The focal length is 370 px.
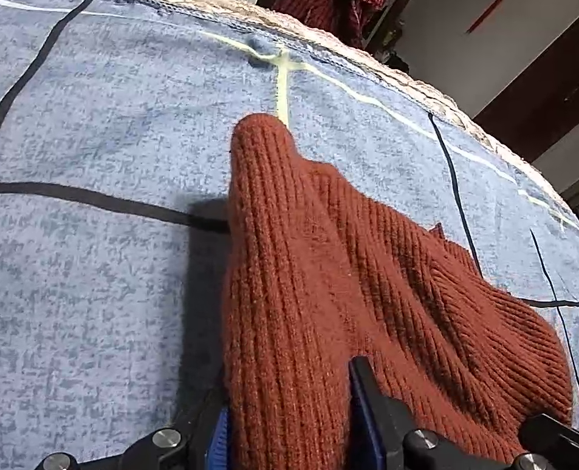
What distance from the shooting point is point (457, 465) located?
0.062 m

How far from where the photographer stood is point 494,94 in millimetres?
2001

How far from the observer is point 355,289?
0.137 meters

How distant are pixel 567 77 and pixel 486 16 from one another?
2.264 feet

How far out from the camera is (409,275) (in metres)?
0.165

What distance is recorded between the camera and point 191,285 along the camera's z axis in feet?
0.482

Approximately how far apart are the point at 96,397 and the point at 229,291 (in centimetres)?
6.0

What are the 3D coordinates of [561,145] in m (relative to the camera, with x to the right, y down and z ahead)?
(2.162, -0.774, 2.359)

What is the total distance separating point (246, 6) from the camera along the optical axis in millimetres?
331

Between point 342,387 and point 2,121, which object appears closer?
point 342,387

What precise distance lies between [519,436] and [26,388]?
0.204 m

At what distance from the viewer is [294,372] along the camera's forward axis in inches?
3.59

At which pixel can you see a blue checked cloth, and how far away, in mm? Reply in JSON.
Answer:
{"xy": [51, 215], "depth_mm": 129}

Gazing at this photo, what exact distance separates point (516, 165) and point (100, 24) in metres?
0.520

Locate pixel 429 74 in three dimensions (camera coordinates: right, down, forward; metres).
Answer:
(1.008, -1.186, 2.426)

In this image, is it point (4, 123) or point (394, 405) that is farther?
point (4, 123)

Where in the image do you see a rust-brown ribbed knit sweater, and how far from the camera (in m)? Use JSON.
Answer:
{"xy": [356, 289], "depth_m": 0.138}

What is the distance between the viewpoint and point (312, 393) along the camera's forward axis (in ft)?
0.291

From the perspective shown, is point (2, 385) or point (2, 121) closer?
point (2, 385)
